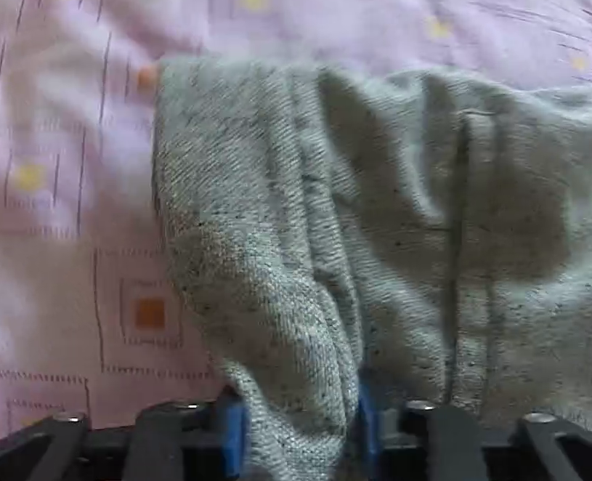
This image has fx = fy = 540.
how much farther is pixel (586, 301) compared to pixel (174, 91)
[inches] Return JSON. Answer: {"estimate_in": 1.3}
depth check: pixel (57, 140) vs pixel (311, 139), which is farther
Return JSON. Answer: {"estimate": "pixel (57, 140)"}
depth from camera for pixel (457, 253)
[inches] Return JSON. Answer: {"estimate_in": 6.8}
